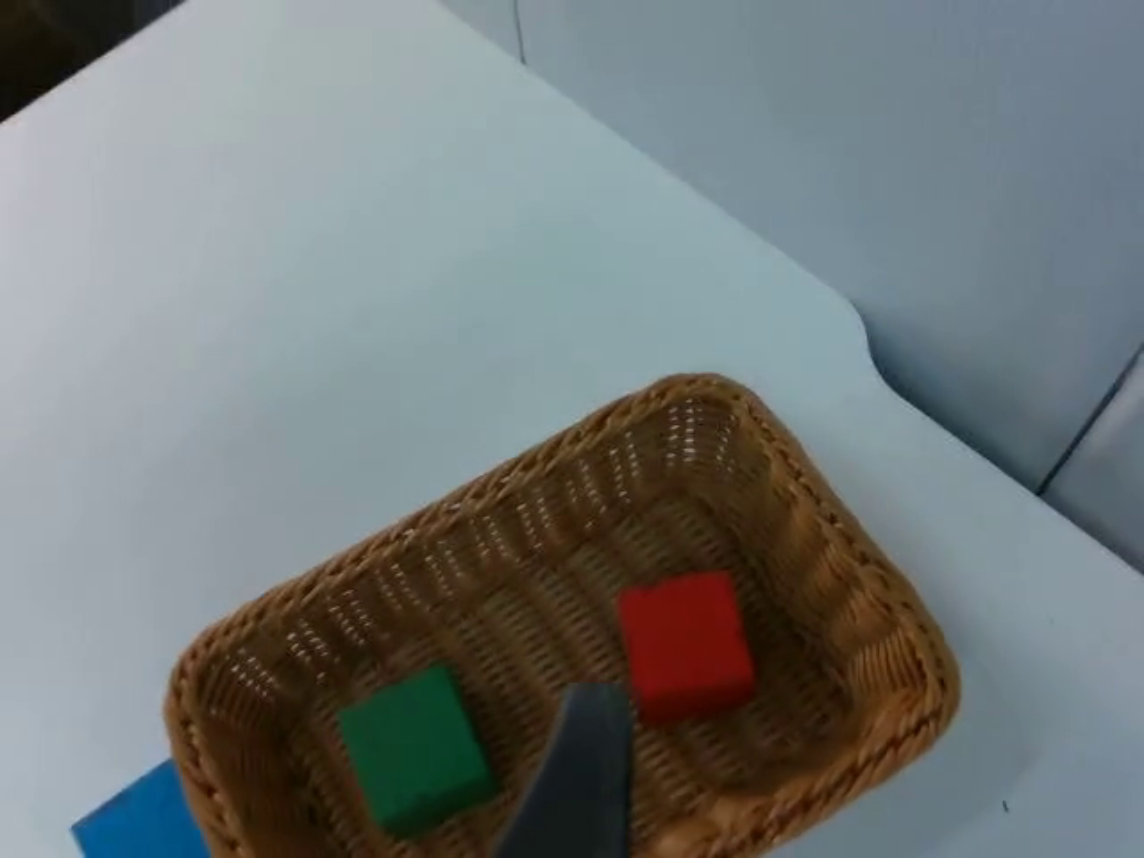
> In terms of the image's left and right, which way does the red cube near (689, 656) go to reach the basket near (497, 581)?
left
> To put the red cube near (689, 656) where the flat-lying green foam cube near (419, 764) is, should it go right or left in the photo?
left
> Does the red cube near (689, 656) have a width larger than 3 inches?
no
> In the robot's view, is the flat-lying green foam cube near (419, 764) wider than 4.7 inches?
no
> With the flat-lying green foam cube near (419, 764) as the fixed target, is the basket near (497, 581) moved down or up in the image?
down
